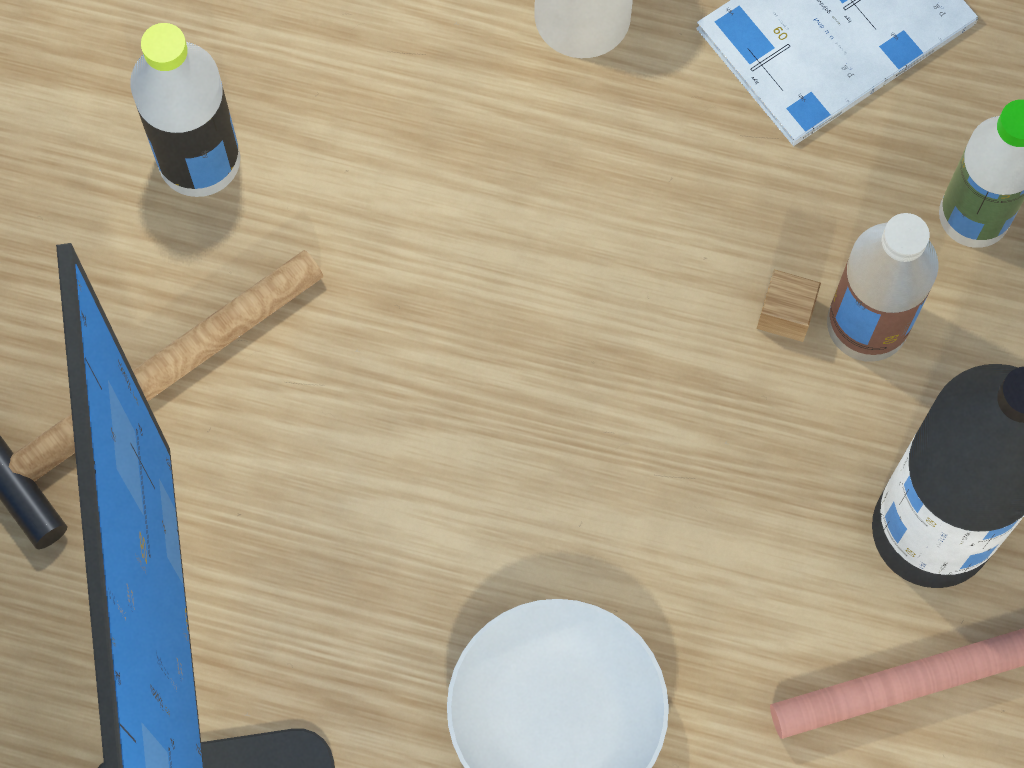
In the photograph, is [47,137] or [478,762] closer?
[478,762]

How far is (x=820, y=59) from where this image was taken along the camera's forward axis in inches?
67.80

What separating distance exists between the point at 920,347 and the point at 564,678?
363 millimetres

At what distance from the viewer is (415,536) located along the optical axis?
1611 millimetres

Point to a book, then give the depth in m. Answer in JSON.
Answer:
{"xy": [826, 50], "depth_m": 1.725}

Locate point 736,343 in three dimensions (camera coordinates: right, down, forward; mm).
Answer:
(166, -30, 1659)

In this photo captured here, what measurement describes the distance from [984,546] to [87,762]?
632 mm

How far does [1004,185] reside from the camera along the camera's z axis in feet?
5.170

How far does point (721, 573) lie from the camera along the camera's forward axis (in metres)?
1.603

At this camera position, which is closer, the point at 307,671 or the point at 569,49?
the point at 307,671

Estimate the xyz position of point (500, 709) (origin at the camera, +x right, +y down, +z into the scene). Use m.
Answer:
(-0.008, 0.227, 1.567)

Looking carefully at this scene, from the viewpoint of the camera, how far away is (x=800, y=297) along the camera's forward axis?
163.3 centimetres

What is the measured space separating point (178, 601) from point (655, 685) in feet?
1.098

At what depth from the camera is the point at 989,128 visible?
1.565m

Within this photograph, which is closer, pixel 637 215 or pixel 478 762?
pixel 478 762

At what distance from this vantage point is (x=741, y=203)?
66.74 inches

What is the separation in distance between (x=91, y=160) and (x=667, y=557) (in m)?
0.531

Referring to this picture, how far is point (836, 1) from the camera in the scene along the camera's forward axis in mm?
1738

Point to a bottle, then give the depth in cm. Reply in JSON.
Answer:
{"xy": [184, 113], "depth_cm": 156.8}
